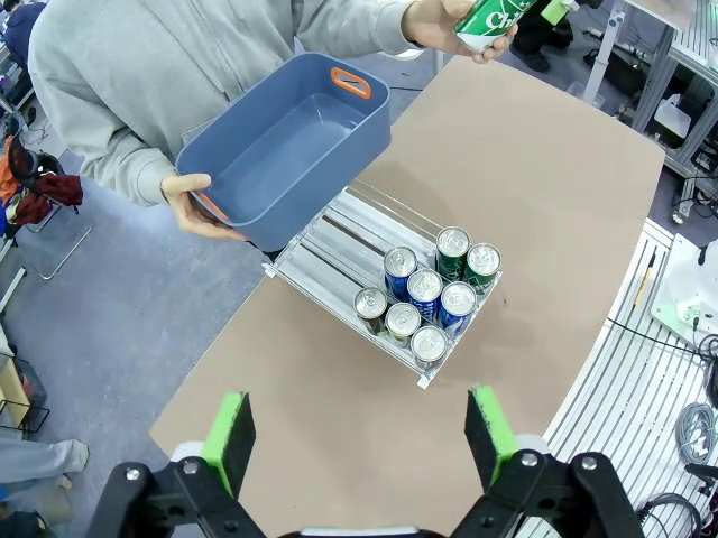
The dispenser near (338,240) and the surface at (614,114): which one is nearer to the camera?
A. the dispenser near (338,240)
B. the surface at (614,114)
A

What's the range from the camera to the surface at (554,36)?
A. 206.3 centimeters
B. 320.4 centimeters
A

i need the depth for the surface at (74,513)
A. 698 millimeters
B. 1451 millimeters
B

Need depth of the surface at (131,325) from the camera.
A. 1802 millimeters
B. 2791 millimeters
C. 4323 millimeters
A

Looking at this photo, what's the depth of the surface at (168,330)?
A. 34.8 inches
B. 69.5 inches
B

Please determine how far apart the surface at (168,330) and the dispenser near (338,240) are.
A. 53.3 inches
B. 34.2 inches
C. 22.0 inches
A

